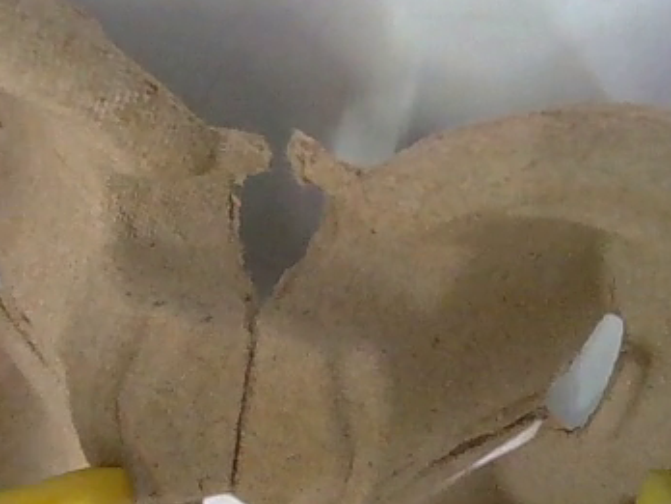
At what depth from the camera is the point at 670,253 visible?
0.248 feet

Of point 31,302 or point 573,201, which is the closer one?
point 573,201

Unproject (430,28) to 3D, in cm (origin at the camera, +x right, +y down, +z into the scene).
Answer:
(1.1, -2.7, 8.9)

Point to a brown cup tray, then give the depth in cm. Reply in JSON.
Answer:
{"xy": [380, 354], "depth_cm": 8.6}

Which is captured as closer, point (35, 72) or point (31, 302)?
point (35, 72)

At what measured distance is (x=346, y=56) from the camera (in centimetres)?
9.2

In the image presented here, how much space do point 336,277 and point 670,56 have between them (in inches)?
1.86

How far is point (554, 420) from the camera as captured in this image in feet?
0.331

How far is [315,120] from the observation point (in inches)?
3.81

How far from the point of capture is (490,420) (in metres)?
0.093

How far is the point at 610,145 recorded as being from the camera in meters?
0.069

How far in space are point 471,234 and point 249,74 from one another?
3.5cm

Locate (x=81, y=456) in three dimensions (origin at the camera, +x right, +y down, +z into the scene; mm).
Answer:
(-37, 30, 115)

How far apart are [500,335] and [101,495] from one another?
0.160 feet

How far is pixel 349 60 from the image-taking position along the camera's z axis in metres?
0.092

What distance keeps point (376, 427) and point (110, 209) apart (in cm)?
3.9

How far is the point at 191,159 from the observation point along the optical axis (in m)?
0.082
